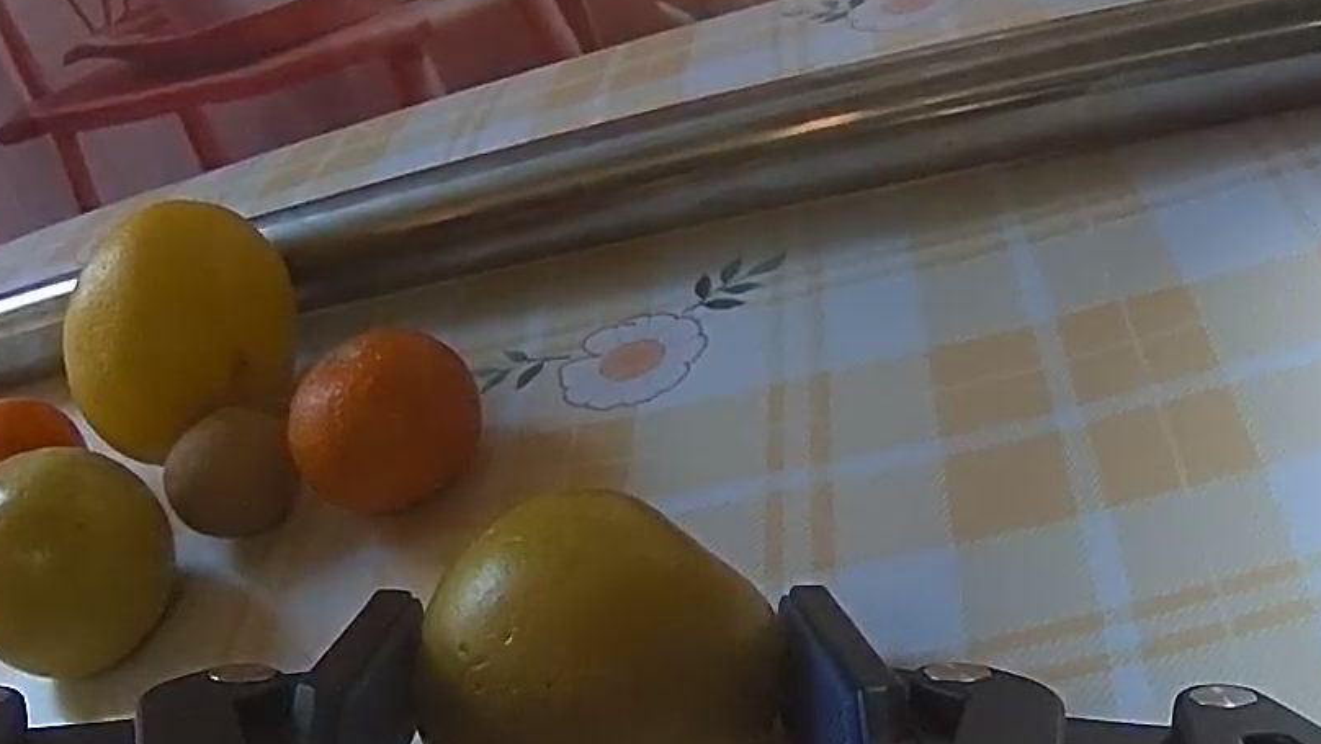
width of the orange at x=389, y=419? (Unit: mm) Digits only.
37
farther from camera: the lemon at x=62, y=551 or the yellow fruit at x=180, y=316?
yellow fruit
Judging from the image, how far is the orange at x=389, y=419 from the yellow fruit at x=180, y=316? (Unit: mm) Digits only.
61
